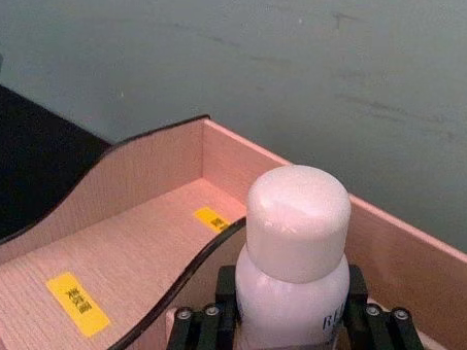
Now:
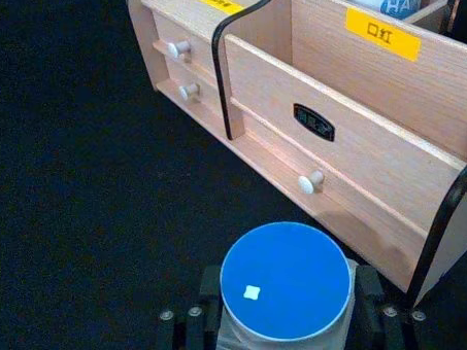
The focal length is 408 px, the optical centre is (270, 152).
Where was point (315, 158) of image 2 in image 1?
out of view
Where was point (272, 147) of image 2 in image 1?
out of view
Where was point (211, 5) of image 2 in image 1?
[64, 307]
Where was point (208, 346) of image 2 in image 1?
on the gripper
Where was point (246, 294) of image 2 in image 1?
out of view
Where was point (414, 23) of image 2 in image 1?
out of view
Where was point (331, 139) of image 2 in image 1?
out of view
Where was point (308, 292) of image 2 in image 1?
out of view
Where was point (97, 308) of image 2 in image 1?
out of view
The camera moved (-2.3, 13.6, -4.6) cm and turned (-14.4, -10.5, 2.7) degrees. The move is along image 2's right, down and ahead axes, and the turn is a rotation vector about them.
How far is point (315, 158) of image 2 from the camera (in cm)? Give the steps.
Same point in image 1: out of view, so can't triangulate
Depth ≈ 23.0 cm
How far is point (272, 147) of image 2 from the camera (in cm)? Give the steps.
Same point in image 1: out of view, so can't triangulate
Depth ≈ 28.2 cm
